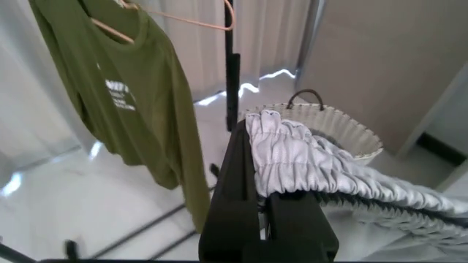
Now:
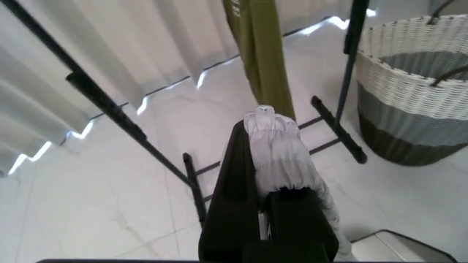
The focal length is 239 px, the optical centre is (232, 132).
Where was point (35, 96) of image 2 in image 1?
out of view
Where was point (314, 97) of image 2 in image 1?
[212, 164]
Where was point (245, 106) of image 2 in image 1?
[144, 177]
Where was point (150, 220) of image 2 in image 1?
out of view
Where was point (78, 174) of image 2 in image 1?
out of view
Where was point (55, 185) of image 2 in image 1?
out of view
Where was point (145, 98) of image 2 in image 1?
[18, 173]
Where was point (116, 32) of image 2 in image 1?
out of view
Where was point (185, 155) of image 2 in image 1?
[68, 242]
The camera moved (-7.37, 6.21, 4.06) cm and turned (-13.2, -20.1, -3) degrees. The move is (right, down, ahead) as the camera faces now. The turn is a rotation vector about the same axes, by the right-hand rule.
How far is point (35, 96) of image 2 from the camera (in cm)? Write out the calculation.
In image 1: out of view, so can't triangulate
Depth ≈ 124.0 cm
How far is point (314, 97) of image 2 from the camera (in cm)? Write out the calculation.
In image 1: (212, 164)
Lens distortion: small
Corrected for the turn = (212, 164) rotated by (13.2, 20.1, 3) degrees = (297, 109)
Parallax in x = 297 - 314 = -17 px
Pixels from centre = 297 - 232 = 65 px
Depth = (focal length * move right - pixels from centre * move ahead) / parallax = (239 * (-7.37) - 65 * 4.06) / (-17) = (-1761.43 - 263.9) / (-17) = -2025.33 / (-17) = 119.1 cm
